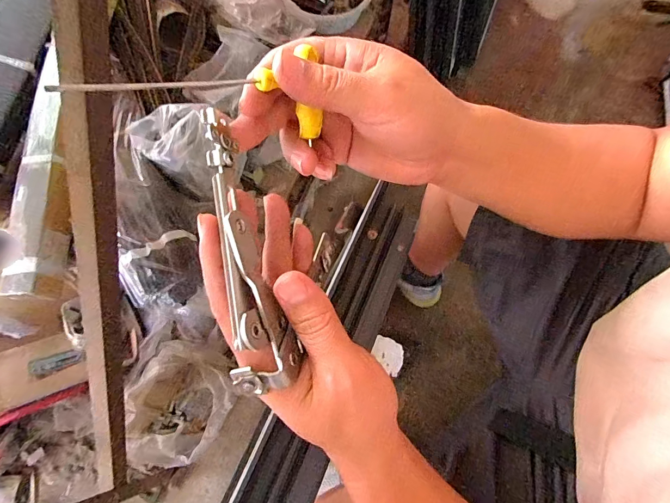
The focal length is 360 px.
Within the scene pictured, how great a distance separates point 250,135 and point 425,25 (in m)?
1.20

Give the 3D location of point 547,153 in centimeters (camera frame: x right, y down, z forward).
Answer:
(17.1, -7.9, 28.5)

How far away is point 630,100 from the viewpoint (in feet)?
4.05

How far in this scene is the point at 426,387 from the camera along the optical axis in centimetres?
82.4

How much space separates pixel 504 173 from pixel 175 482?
0.85 m

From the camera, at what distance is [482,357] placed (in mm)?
857

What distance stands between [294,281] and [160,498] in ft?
2.68

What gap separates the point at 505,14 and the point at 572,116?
1.573 ft

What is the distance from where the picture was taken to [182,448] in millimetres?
740

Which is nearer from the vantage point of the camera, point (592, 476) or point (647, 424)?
point (647, 424)

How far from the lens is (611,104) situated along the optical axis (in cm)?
124.3

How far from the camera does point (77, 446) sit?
770 millimetres

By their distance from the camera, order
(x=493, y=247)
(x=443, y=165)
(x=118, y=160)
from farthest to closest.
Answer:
(x=118, y=160)
(x=493, y=247)
(x=443, y=165)

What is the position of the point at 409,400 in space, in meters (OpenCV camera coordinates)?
(0.169, 0.341, 0.809)

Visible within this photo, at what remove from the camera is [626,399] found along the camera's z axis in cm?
30.8

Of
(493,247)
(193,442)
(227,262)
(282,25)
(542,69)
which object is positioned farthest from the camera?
(542,69)

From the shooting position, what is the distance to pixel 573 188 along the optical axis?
307mm

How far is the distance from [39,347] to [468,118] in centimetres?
99.4

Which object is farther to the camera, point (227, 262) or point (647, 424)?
point (647, 424)

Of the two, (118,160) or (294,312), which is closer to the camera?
(294,312)

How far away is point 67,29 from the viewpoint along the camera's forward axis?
28.9cm

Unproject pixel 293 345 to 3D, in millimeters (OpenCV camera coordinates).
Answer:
(-23, 54, 202)

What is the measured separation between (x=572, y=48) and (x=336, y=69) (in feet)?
5.35
